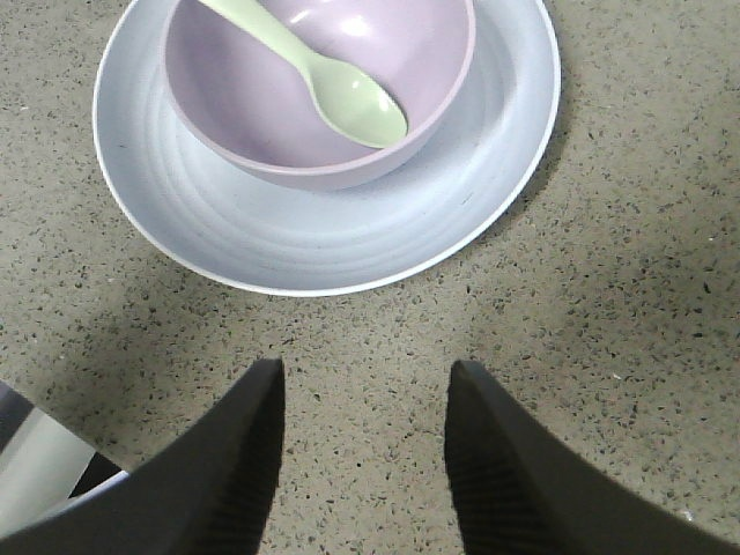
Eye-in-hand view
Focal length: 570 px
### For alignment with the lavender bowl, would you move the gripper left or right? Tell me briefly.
Easy: left.

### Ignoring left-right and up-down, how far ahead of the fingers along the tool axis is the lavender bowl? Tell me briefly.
0.184 meters more.

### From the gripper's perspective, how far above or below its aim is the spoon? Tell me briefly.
0.040 meters up in the tool frame.

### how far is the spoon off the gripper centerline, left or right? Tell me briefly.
Something like 0.005 meters to the left.

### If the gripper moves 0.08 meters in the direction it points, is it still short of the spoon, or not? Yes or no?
yes

